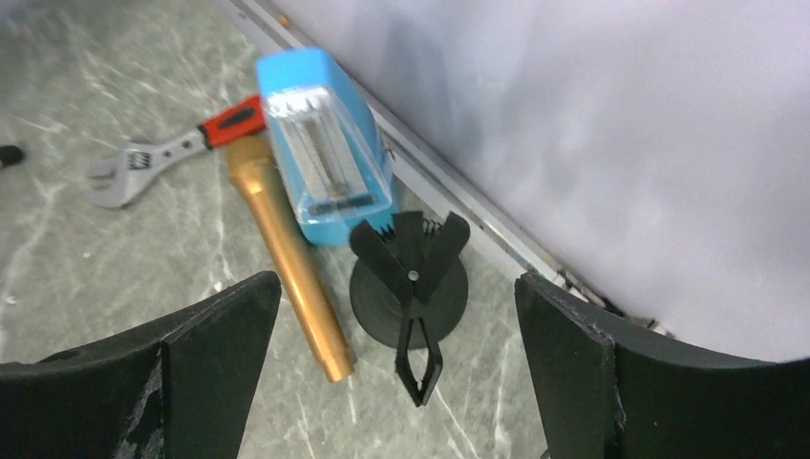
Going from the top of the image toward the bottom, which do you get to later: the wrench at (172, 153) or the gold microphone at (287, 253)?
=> the gold microphone
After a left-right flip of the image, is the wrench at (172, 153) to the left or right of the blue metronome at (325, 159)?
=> right
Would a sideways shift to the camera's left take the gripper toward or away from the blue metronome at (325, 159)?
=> toward
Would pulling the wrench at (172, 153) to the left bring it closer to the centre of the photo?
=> no
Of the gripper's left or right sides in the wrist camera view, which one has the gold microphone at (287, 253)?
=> left
